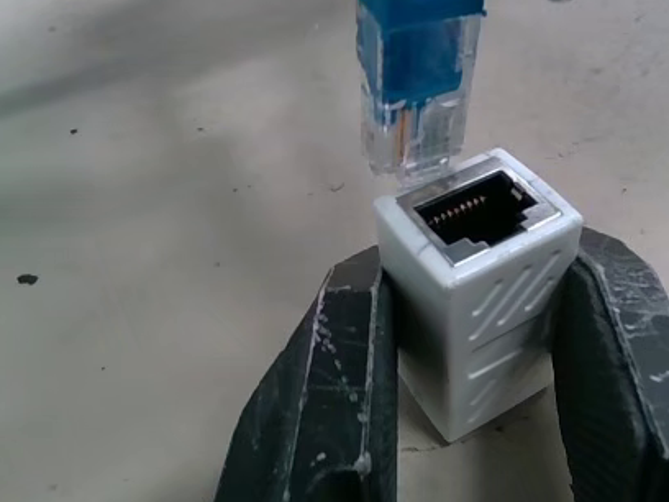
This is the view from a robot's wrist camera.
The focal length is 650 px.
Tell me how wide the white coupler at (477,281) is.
The width of the white coupler at (477,281) is 2.4 cm.

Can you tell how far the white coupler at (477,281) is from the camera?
In camera coordinates, the white coupler at (477,281) has a depth of 7.1 cm.

